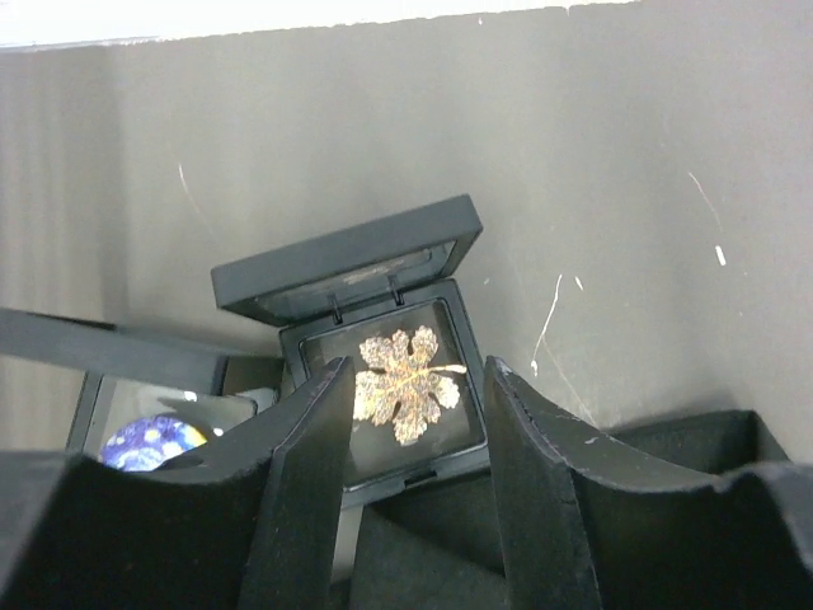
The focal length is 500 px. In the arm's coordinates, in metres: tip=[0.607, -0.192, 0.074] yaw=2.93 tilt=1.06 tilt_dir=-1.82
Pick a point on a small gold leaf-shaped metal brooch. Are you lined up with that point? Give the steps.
Small gold leaf-shaped metal brooch: pixel (399, 380)
Going straight down, the gripper lands at: (410, 375)
Offset right in the picture ≈ -0.004 m
Offset up in the picture ≈ -0.002 m
Picture right, in the arm's axes = (cos(yaw), sin(yaw)) = (cos(2.93), sin(2.93)) = (-0.978, 0.210)
Picture up, in the arm's axes = (-sin(yaw), cos(yaw)) = (-0.210, -0.978)
Move = offset right · picture right + offset up · picture up = -0.004 · (-0.978, 0.210) + (-0.002) · (-0.210, -0.978) = (0.004, 0.001) m
Goal = tip + move = (0.607, -0.192) + (0.004, 0.001) = (0.611, -0.191) m
Distance to move = √(0.004² + 0.001²) = 0.004 m
Lined up (within 0.02 m)? 0.004 < 0.02, so yes
